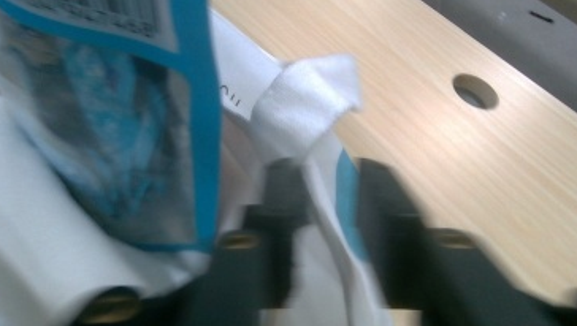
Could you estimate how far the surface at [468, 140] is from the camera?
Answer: 31.1 centimetres.
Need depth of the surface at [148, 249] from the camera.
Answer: 20.1 centimetres.
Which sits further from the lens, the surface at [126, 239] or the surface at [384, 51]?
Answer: The surface at [384, 51].
